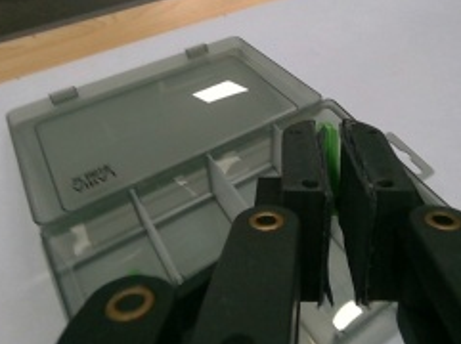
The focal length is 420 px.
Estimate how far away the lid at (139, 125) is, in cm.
30.3
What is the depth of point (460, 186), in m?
0.30
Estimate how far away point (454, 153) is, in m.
0.32
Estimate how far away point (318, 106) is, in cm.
29.7
